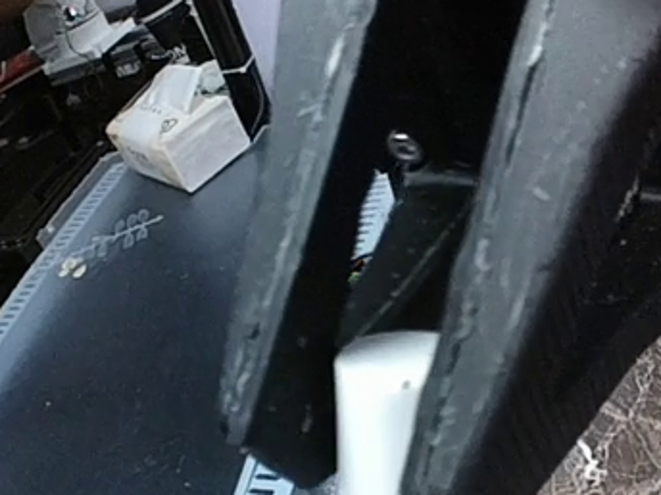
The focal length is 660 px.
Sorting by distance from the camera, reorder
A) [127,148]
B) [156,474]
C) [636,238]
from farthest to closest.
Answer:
[127,148], [156,474], [636,238]

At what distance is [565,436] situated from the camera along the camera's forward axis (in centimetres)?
6.1

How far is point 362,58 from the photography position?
0.225ft

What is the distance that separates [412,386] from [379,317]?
23mm

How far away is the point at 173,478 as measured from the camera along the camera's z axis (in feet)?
1.34

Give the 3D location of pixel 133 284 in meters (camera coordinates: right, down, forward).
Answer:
(-0.184, 0.032, 0.597)

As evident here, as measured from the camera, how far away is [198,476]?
40.5 centimetres

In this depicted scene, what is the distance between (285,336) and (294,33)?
0.04 m

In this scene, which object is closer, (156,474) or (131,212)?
(156,474)

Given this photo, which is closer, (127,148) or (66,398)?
(66,398)

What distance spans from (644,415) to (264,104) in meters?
0.54

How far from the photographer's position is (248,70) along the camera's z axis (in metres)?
0.73

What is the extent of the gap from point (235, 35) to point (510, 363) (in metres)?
0.71

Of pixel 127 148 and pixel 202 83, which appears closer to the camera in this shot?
pixel 202 83

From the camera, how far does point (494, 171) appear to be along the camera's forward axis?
55 mm

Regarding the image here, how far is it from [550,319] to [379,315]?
33 mm

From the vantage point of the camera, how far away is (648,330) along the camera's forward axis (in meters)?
0.07

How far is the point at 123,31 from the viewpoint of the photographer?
48.52 inches

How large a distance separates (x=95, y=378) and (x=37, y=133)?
316.6 centimetres

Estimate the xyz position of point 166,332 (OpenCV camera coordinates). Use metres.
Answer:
(-0.136, 0.068, 0.529)

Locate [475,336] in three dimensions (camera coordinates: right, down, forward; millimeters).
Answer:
(12, 7, 51)

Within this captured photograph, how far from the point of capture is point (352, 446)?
6.3cm

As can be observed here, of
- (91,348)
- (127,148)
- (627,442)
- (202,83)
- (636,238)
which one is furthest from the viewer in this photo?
(127,148)
